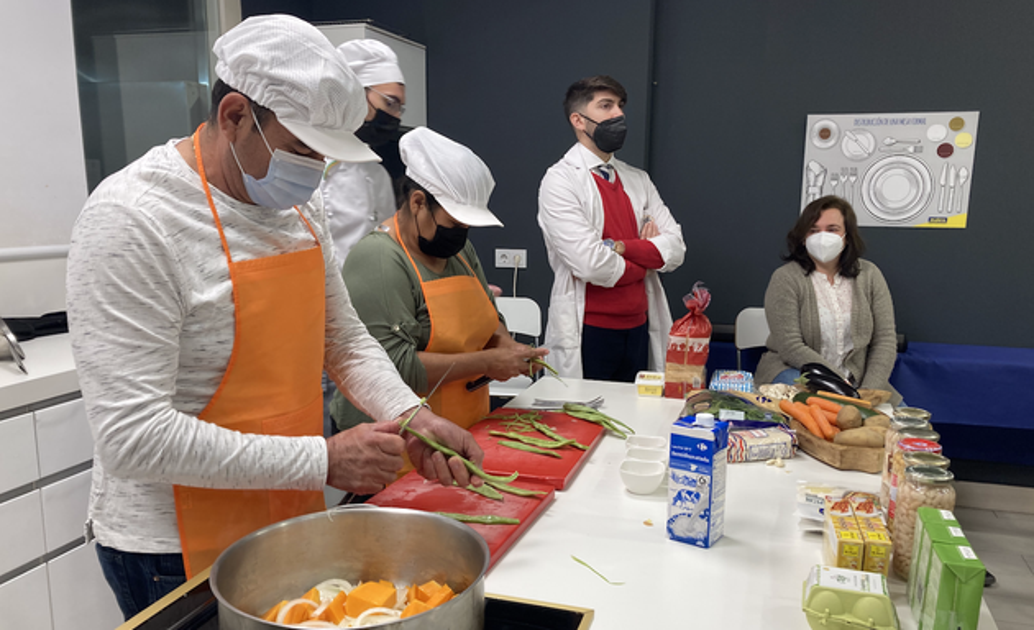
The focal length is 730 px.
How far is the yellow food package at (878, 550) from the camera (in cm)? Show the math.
Edge pixels: (883, 529), (884, 575)
Actual size ≈ 7.1 cm
Size in the image = sqrt((884 - 883)^2 + (575 - 529)^2) = 46 px
Distance from the camera = focal length * actual size / size in the image = 730 * 7.1 / 46 = 112.7 cm
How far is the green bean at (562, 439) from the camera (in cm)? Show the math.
Edge pixels: (532, 423), (585, 450)
Actual size ≈ 15.1 cm
Size in the image = sqrt((585 - 532)^2 + (450 - 423)^2) = 59 px
Distance from the camera = focal length * actual size / size in the image = 730 * 15.1 / 59 = 186.8 cm
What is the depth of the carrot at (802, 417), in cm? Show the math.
Edge pixels: (779, 402), (824, 437)
Actual size ≈ 14.3 cm
Size in the image = sqrt((824 - 779)^2 + (437 - 402)^2) = 57 px
Distance from the camera = focal length * actual size / size in the image = 730 * 14.3 / 57 = 183.1 cm
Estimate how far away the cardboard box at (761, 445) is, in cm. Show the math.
Edge pixels: (727, 447), (794, 442)
Actual size ≈ 16.1 cm
Size in the image = sqrt((794 - 727)^2 + (447 - 442)^2) = 67 px
Distance from the camera = focal length * actual size / size in the image = 730 * 16.1 / 67 = 175.4 cm
